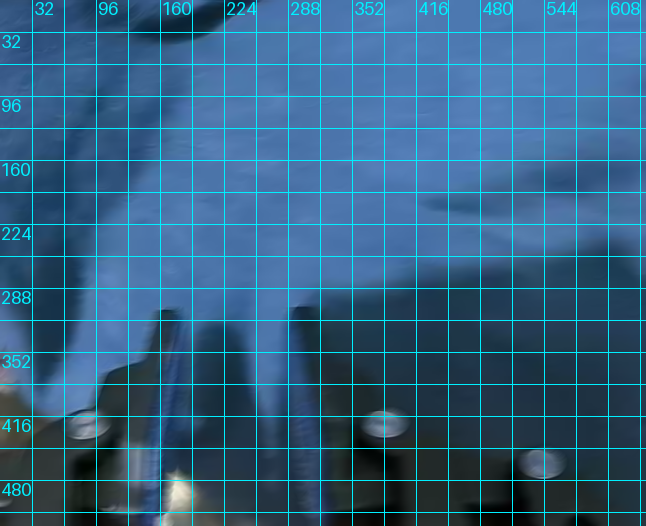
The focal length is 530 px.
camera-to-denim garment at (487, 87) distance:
12.9cm
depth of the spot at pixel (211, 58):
15.5cm
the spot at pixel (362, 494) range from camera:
7.4cm
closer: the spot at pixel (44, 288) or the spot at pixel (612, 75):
The spot at pixel (612, 75)
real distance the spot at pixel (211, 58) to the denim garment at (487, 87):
8.6cm
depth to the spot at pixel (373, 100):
14.0cm
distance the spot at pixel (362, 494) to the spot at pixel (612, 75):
11.3cm
